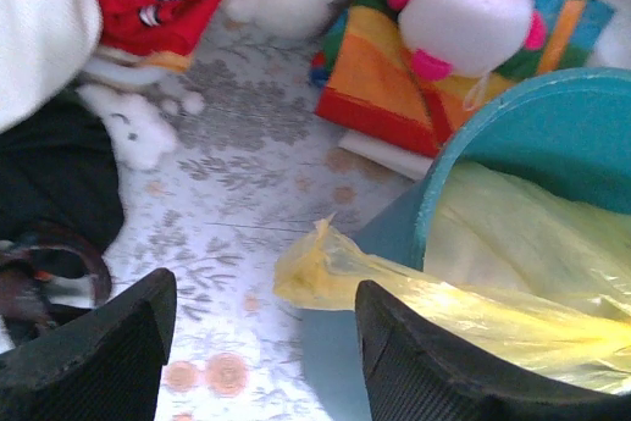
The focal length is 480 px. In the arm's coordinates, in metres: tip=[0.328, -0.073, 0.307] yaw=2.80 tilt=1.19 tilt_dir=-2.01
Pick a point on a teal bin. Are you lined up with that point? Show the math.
Teal bin: pixel (575, 131)
Going straight down, the gripper lands at: (184, 341)
Error right in the picture ≈ 0.194 m
Error up in the picture ≈ 0.110 m
Picture right, in the arm's axes = (cos(yaw), sin(yaw)) = (cos(2.80), sin(2.80)) = (-0.942, 0.335)
Picture up, in the arm's axes = (-sin(yaw), cos(yaw)) = (-0.335, -0.942)
Move = error right × picture right + error up × picture up = 0.194 × (-0.942, 0.335) + 0.110 × (-0.335, -0.942) = (-0.220, -0.039) m
New position = tip + move = (0.328, -0.073) + (-0.220, -0.039) = (0.108, -0.112) m
Length of the move = √((-0.220)² + (-0.039)²) = 0.223 m
Lined up (within 0.02 m)? 0.223 ≥ 0.02, so no
